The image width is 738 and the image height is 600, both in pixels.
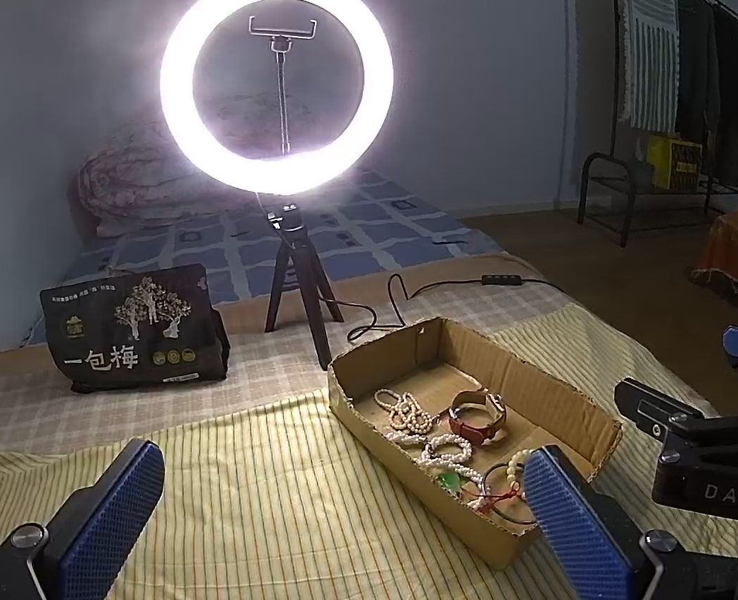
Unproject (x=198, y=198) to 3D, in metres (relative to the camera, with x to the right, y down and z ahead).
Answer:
(-0.480, -0.294, 1.154)

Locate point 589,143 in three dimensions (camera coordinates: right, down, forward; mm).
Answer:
(1250, -886, 2135)

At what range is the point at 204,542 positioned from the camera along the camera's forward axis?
1.028ft

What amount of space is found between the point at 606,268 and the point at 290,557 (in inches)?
66.50

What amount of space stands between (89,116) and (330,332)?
126.3 centimetres

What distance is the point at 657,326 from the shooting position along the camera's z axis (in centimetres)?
122.4

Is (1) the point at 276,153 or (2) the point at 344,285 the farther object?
(2) the point at 344,285

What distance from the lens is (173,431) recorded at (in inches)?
16.80

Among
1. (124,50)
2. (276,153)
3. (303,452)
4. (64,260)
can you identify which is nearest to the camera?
(303,452)

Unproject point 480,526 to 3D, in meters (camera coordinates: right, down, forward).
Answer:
(0.083, 0.162, 0.278)

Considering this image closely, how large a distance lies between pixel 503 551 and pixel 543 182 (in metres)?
2.222

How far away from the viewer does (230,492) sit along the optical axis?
1.203ft

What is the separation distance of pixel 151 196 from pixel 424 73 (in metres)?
1.270

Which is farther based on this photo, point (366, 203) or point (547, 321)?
point (366, 203)

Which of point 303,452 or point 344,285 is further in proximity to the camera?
point 344,285

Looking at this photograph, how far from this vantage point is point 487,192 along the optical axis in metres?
2.089

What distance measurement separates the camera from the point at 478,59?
5.764 ft

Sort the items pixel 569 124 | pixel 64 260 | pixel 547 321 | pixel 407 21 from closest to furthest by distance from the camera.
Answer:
1. pixel 547 321
2. pixel 64 260
3. pixel 407 21
4. pixel 569 124

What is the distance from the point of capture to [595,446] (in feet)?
1.204

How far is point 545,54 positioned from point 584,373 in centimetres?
198.9

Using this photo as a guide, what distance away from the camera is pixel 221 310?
0.664 m

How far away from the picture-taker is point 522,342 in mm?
564

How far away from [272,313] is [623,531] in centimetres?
56.6
